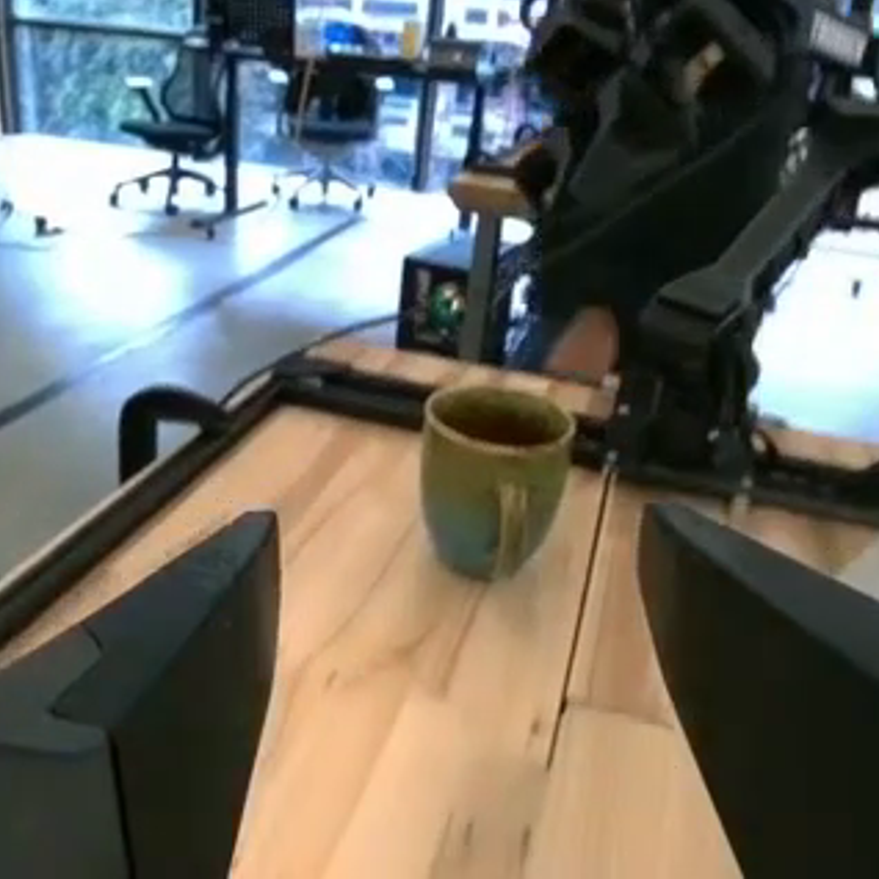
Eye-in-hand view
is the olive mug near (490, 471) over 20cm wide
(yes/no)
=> no
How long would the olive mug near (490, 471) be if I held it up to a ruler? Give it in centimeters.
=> 13.4cm
